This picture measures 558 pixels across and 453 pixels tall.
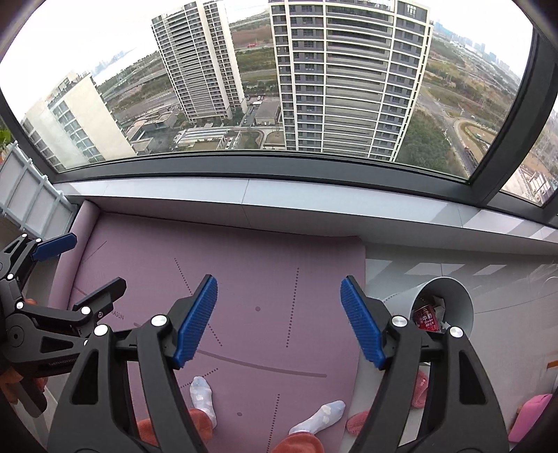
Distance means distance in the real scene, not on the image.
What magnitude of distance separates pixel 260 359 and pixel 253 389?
112mm

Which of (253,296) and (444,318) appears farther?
(253,296)

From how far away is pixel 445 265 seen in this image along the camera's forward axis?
670 millimetres

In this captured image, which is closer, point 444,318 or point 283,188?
point 444,318

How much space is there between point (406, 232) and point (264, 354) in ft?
2.069

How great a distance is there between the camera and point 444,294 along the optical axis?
438 millimetres

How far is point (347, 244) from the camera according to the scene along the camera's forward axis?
76.1cm

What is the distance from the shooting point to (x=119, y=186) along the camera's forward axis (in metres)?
0.820

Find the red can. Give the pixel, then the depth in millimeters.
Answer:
[426,321], 455 millimeters

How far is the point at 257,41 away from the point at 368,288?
2.783ft

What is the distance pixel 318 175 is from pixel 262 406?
2.605 ft

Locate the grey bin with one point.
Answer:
[460, 299]

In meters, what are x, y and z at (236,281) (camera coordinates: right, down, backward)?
(-0.146, 0.199, -0.730)

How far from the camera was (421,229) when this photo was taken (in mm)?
616

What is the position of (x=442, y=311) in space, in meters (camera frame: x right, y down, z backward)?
(0.468, 0.245, -0.445)

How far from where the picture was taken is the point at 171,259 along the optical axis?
79.1 cm

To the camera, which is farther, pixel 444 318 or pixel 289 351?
pixel 289 351

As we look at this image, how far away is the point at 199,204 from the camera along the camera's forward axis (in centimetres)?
72.6

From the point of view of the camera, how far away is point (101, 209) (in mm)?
938
